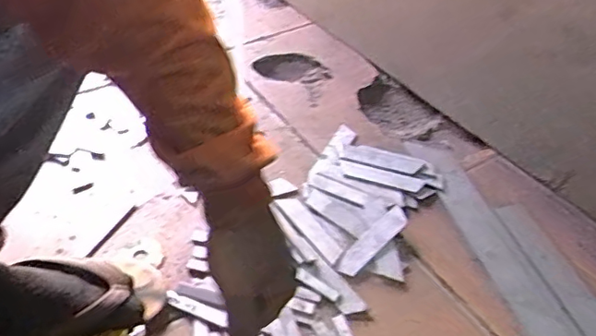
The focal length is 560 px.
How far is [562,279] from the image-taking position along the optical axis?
564 mm

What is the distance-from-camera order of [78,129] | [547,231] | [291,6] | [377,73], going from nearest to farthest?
[547,231]
[78,129]
[377,73]
[291,6]

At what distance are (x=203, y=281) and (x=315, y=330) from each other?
0.411 ft

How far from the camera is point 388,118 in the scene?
77.1 cm

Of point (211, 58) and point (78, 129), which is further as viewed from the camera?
point (78, 129)

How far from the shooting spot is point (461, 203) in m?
0.632

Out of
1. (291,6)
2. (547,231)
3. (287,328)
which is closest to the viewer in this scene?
(287,328)

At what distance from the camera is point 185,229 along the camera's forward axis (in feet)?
2.041

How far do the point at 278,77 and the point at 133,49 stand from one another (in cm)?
46.6

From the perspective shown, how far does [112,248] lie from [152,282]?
72 millimetres

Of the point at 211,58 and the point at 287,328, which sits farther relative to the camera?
the point at 287,328

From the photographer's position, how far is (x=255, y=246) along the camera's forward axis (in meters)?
0.407

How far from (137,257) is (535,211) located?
0.425 meters

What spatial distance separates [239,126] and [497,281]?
354 mm

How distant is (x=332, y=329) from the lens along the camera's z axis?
1.738ft

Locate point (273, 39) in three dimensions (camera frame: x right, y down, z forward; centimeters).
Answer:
(-4.0, -20.9, 90.8)

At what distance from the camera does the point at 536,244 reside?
0.584 metres

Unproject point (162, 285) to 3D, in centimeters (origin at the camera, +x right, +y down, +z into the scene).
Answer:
(-13.6, 11.8, 56.1)

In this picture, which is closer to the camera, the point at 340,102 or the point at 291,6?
the point at 340,102

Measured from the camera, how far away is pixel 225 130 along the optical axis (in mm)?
395

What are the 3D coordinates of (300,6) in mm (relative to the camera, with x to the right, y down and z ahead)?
(4, -286, 986)

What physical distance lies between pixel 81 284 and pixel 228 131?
0.772 feet

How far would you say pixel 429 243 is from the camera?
608 millimetres
